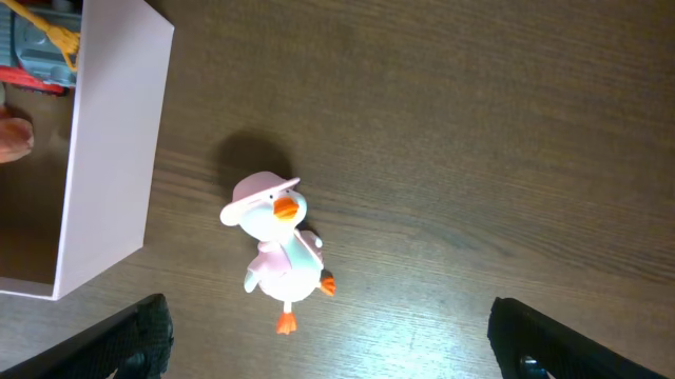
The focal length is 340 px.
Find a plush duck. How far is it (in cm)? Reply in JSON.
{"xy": [266, 208], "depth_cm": 24.6}
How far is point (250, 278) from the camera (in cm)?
25.7
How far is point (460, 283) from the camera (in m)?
0.32
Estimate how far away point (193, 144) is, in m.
0.29
